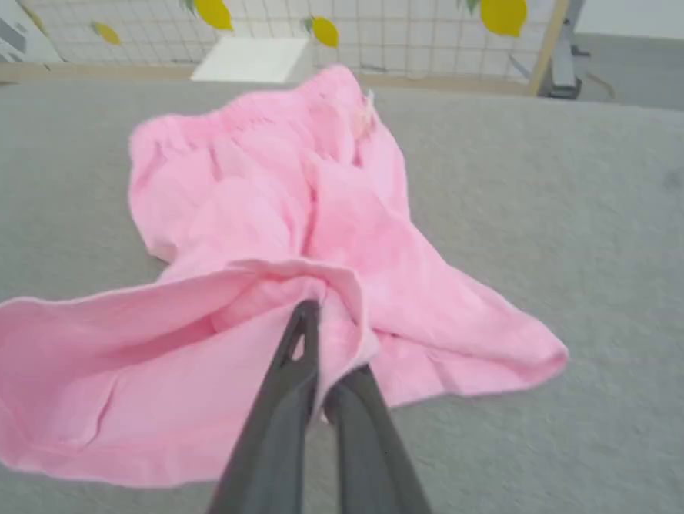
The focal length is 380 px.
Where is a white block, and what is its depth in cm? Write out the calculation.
Position in the image: (245, 60)
Edges: (204, 58), (311, 61)
Span in the image = sqrt((311 - 204)^2 + (61 - 58)^2) = 107 px
True span ≈ 24.5 cm
Distance = focal length * true span / span in the image = 380 * 24.5 / 107 = 87.0 cm
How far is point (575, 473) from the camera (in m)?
0.17
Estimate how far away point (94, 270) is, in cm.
27.5
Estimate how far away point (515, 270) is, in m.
0.22
